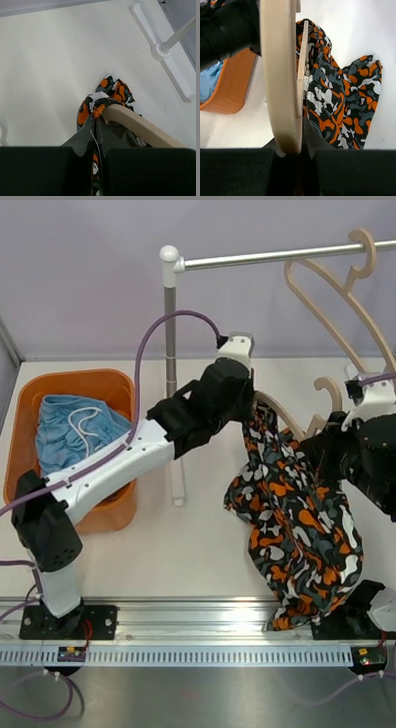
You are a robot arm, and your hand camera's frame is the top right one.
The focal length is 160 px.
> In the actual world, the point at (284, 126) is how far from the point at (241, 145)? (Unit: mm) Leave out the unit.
542
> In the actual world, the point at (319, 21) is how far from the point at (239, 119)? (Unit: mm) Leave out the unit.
476
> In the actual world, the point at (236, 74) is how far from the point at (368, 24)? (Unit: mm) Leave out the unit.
482
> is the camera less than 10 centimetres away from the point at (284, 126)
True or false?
True
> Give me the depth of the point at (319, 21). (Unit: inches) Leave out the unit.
24.2
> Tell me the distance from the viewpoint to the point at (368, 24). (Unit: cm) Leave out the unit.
55.5
